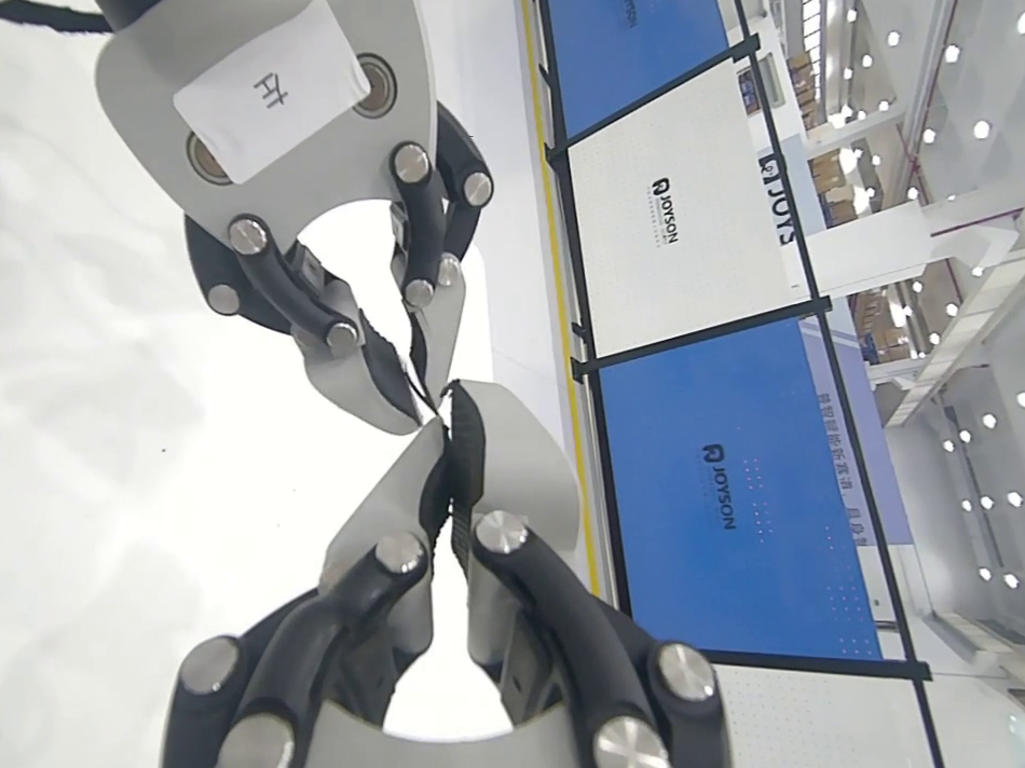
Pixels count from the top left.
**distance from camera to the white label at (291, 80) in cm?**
10.6 cm.

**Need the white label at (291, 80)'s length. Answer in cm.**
3.9 cm.

